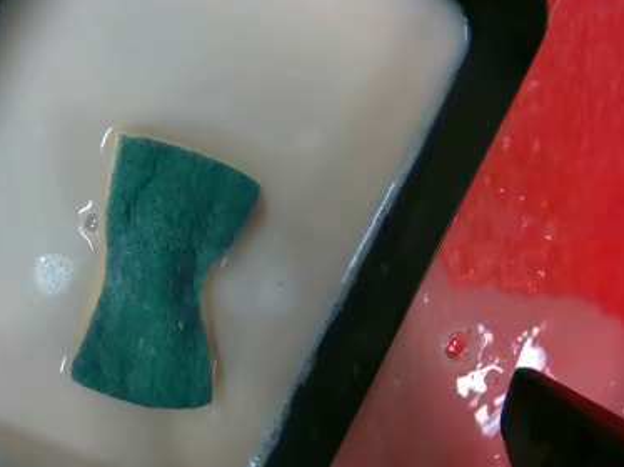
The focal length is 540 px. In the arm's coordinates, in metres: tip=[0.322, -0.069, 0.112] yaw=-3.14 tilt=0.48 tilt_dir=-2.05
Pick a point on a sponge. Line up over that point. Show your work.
Sponge: pixel (164, 272)
Where the gripper would land: (166, 290)
Error right in the picture ≈ -0.001 m
Error up in the picture ≈ 0.007 m
Picture right, in the arm's axes = (cos(yaw), sin(yaw)) = (cos(-3.14), sin(-3.14)) = (-1.000, -0.002)
Picture up, in the arm's axes = (-sin(yaw), cos(yaw)) = (0.002, -1.000)
Move = error right * picture right + error up * picture up = -0.001 * (-1.000, -0.002) + 0.007 * (0.002, -1.000) = (0.001, -0.007) m
Target = tip + move = (0.322, -0.069) + (0.001, -0.007) = (0.323, -0.076) m
Length of the move = sqrt(0.001^2 + (-0.007)^2) = 0.007 m
Lined up before the move (within 0.02 m)? 0.007 < 0.02, so yes
